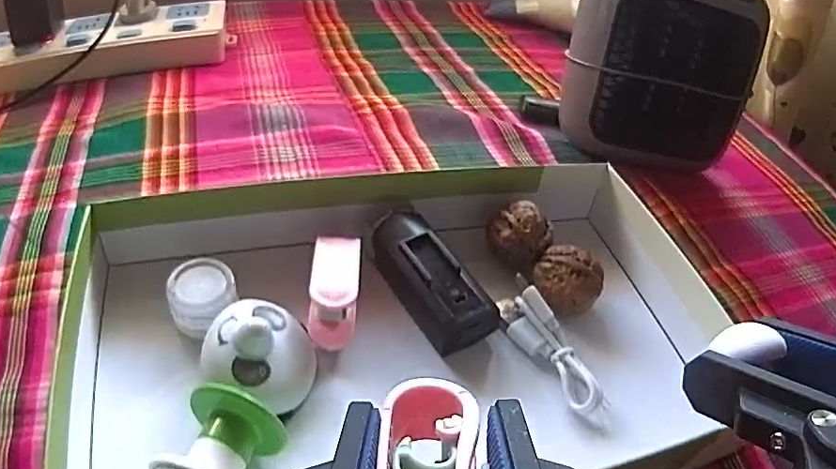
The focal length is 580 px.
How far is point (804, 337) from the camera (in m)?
0.147
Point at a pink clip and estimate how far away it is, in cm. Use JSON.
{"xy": [334, 265], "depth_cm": 21.4}
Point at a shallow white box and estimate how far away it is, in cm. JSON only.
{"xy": [126, 371], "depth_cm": 19.1}
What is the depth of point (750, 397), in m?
0.133
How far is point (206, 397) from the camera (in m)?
0.160
